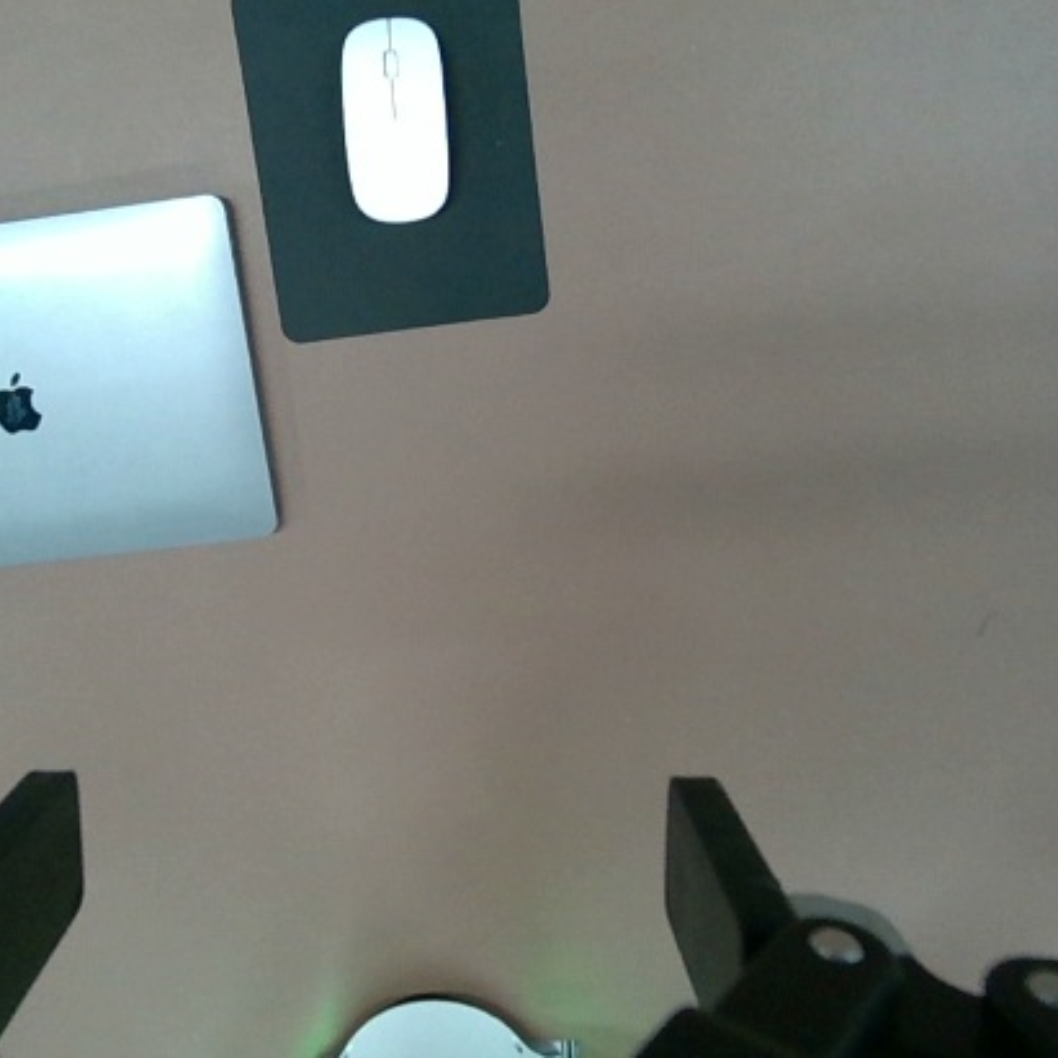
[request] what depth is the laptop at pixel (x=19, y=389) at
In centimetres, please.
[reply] Roughly 61 cm.
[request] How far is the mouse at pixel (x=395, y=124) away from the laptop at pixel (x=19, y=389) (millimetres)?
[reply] Roughly 281 mm.
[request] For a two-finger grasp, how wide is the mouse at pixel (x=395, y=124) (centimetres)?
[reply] Roughly 6 cm.
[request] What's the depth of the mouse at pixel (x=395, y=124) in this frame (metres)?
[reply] Roughly 0.57 m.
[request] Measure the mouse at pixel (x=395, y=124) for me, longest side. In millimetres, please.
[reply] Roughly 112 mm.
